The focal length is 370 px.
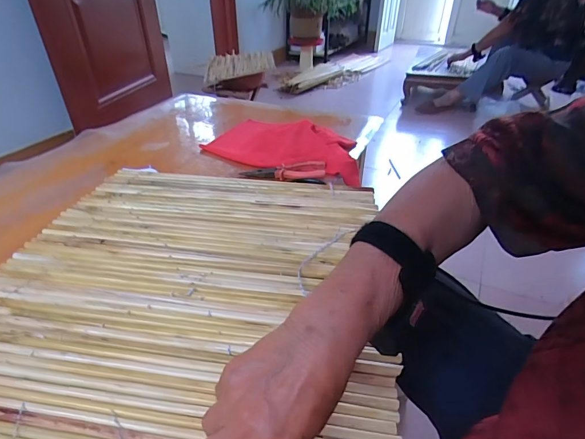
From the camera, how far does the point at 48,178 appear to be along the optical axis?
650 millimetres

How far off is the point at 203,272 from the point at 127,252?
109 mm

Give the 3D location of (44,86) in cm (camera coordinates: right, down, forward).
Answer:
(-93.9, -50.0, 140.0)

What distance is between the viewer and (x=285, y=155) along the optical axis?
703 millimetres

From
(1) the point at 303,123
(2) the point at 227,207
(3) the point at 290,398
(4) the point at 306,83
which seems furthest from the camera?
(4) the point at 306,83

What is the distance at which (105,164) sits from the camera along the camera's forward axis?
0.713 meters

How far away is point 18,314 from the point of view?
14.45 inches

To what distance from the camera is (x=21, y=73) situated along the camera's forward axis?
133.5 cm

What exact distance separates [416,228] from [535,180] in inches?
3.20

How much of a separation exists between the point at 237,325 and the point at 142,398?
0.110m

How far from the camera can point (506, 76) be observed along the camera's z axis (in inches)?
69.94

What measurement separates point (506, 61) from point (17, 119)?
6.708 feet

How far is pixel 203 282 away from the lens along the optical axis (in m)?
0.421

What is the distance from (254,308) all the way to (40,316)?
0.222 m

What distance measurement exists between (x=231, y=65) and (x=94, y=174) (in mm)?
1328

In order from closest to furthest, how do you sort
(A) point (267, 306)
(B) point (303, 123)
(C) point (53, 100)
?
(A) point (267, 306)
(B) point (303, 123)
(C) point (53, 100)

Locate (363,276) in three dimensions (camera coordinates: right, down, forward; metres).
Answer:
(0.050, 0.042, 0.267)

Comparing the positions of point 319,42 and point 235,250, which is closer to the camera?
point 235,250

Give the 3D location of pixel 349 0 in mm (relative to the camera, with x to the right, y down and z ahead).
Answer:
(316, -1241, 2237)

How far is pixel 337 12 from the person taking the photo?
7.456ft

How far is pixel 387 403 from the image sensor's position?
31.8 centimetres

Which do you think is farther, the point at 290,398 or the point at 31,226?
the point at 31,226
